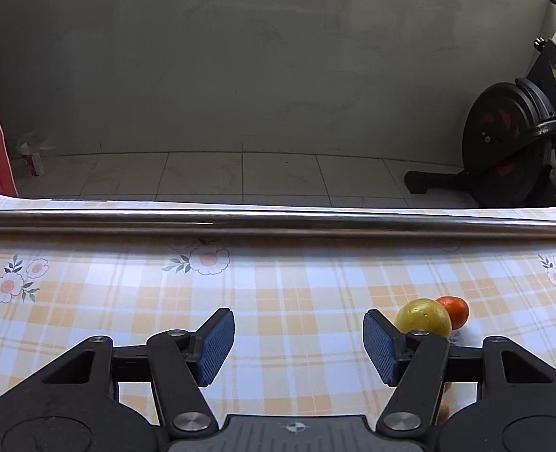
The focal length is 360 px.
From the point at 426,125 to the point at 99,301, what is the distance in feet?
4.669

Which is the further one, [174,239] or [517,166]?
[517,166]

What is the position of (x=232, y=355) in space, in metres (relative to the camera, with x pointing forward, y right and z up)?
(0.263, -0.036, -0.100)

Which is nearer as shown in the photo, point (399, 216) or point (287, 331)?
point (287, 331)

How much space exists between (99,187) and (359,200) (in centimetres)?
94.4

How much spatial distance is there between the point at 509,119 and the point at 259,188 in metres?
0.924

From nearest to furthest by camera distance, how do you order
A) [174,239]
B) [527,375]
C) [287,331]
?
[527,375]
[287,331]
[174,239]

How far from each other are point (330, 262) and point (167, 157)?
1.159 meters

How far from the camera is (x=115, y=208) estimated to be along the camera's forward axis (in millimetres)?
339

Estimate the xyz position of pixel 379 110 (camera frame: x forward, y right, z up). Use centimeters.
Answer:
(132.3, 39.5, 45.6)

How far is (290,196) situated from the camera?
4.051ft

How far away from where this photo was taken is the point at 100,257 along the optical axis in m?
0.322

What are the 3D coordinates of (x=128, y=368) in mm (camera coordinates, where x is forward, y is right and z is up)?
(89, -43, -40)

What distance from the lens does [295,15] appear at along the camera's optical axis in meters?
1.063

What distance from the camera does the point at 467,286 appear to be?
13.17 inches

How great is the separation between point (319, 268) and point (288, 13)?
104.6 centimetres

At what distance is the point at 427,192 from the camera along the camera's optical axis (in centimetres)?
132.7

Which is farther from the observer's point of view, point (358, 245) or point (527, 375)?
point (358, 245)

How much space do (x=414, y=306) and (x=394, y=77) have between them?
1.204m

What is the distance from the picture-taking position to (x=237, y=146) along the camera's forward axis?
139.7cm

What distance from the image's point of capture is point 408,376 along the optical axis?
75 mm

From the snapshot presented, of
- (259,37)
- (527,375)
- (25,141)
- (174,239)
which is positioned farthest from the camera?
(25,141)

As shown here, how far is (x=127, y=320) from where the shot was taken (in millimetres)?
275
